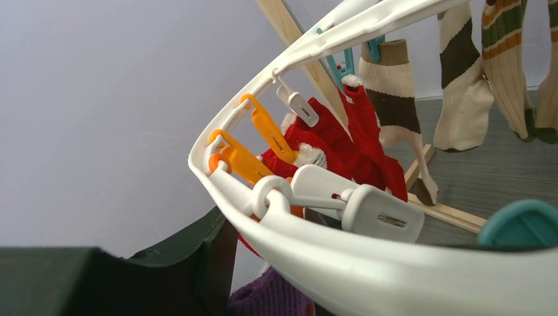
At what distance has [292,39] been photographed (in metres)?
0.356

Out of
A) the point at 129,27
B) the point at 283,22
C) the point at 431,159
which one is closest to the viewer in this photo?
the point at 283,22

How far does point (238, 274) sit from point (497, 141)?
0.635 meters

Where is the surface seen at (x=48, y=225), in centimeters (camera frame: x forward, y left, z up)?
(47.8, 38.6, -10.8)

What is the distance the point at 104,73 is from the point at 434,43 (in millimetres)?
664

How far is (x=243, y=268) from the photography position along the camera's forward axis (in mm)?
729

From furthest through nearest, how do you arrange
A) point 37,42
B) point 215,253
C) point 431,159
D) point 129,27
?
point 431,159
point 129,27
point 37,42
point 215,253

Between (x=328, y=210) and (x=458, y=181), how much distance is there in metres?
0.514

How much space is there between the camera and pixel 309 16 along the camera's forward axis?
729 millimetres

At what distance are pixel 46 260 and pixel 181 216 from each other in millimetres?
622

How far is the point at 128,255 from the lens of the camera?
1.833 feet

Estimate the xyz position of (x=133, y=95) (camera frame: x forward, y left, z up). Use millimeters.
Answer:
(540, 270, 127)

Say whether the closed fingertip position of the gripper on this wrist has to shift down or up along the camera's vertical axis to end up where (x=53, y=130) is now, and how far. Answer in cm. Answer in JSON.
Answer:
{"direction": "up", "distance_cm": 7.1}

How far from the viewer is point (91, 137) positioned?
19.85 inches

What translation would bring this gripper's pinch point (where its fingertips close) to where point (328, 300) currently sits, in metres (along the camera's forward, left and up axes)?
(-0.087, -0.015, -0.013)

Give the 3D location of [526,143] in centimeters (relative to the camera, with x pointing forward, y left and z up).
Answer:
(48.6, -43.3, 3.1)

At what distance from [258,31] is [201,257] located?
28.32 inches

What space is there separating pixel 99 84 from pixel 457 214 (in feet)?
2.168

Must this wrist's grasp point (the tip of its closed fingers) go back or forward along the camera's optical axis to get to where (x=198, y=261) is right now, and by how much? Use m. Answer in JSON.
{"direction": "back", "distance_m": 0.087}

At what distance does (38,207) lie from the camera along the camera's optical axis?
468mm

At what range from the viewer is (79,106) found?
0.490 metres

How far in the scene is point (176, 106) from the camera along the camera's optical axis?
1.941 ft

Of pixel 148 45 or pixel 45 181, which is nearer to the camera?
pixel 45 181

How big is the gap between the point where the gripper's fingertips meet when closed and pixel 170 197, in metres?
0.505

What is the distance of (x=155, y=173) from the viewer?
577mm

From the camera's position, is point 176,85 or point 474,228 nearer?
point 474,228

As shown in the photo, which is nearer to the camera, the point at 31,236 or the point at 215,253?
the point at 215,253
